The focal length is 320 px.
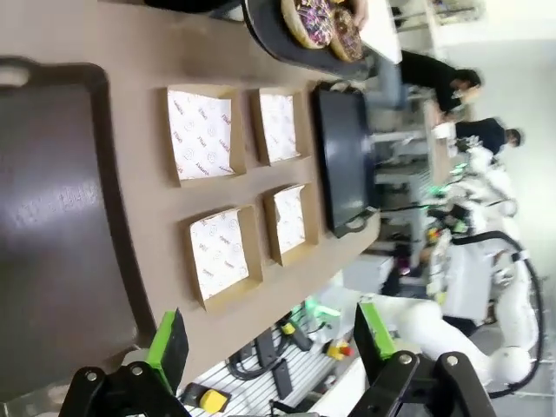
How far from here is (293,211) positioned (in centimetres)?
65.1

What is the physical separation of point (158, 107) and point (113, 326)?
305mm

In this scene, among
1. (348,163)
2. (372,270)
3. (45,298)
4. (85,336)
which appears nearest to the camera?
(45,298)

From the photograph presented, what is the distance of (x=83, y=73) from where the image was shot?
0.978ft

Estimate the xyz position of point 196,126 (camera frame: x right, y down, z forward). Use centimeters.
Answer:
(-12.2, -13.0, 45.5)

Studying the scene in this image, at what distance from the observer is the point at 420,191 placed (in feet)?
7.595

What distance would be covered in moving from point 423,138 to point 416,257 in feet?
3.217

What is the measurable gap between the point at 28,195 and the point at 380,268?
7.516ft

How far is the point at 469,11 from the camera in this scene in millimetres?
3041

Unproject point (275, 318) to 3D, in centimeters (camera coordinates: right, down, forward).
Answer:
(-0.3, 21.8, 62.3)

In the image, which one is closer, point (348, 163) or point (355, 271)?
point (348, 163)

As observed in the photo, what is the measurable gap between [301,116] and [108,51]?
0.430 m

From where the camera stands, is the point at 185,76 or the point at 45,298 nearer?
the point at 45,298

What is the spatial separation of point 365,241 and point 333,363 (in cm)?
54.5

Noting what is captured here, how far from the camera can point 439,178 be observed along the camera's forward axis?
227.7 cm

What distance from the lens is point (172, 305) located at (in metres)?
0.435

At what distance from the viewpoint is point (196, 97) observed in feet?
1.474

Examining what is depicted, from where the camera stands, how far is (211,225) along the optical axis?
48.7 centimetres

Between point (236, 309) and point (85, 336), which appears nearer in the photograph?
point (85, 336)

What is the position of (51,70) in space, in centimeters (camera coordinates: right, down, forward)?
(-25.3, -15.8, 26.2)

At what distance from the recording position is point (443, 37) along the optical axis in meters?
3.372

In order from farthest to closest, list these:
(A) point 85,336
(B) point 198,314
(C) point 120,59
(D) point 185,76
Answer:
(B) point 198,314 → (D) point 185,76 → (C) point 120,59 → (A) point 85,336

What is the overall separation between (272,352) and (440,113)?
2351 millimetres
